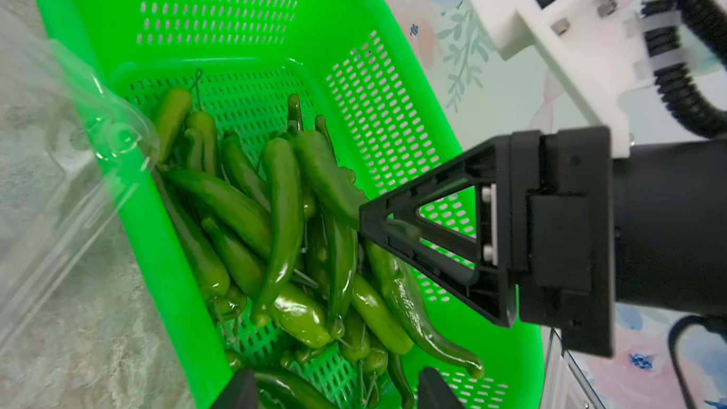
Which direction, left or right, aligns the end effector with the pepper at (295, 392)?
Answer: left
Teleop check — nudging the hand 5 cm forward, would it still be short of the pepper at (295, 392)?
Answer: yes
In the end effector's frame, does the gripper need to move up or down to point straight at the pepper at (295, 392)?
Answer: down
